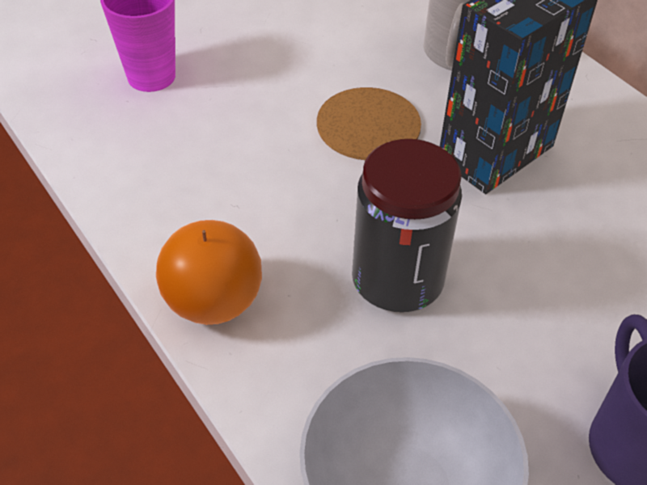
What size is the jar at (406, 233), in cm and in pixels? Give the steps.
Physical size ≈ 13.5 cm
Opposite edges: (401, 311), (413, 139)
Size in the image = √((413 − 401)² + (311 − 139)²) = 172 px
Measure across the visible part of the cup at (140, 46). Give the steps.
Physical size ≈ 5.4 cm
Opposite edges: (116, 46), (175, 46)
Size in the image = 175 − 116 = 59 px
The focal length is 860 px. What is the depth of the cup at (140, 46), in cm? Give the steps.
Depth = focal length × physical size ÷ size in the image = 860 × 5.4 ÷ 59 = 78.7 cm
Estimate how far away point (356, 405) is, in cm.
59.1
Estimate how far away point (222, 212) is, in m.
0.739
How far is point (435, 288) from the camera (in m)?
0.660
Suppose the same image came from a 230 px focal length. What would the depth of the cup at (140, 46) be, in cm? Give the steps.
Depth = focal length × physical size ÷ size in the image = 230 × 5.4 ÷ 59 = 21.1 cm
